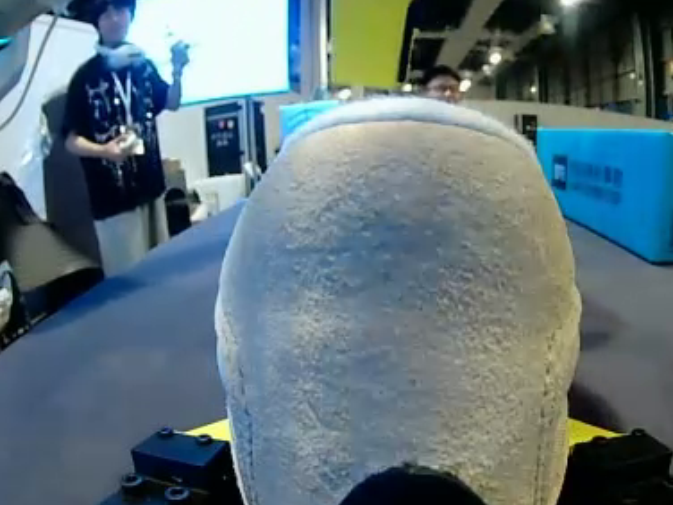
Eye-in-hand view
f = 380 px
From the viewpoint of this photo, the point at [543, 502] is 0.052 metres away.
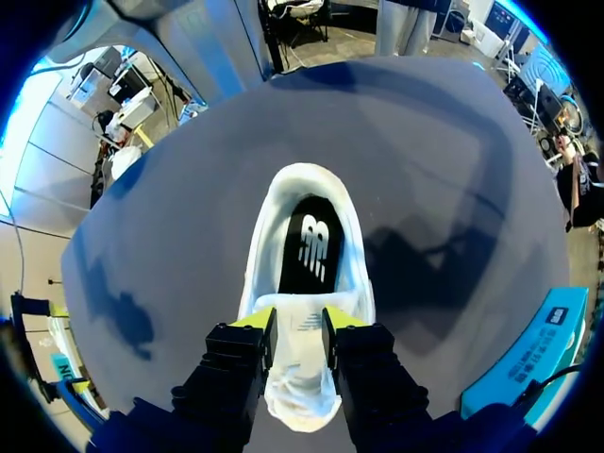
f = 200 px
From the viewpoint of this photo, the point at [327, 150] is 0.249 metres away.
